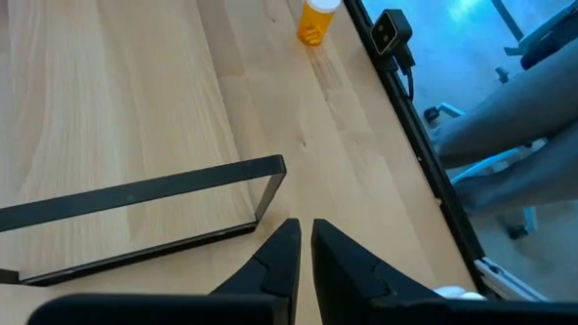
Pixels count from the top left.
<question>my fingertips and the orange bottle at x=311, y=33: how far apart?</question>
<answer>about 394 mm</answer>
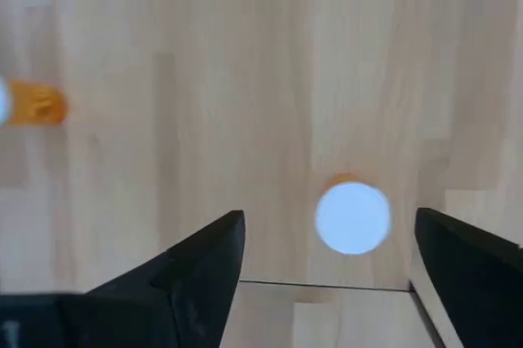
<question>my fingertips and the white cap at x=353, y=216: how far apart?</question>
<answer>about 88 mm</answer>
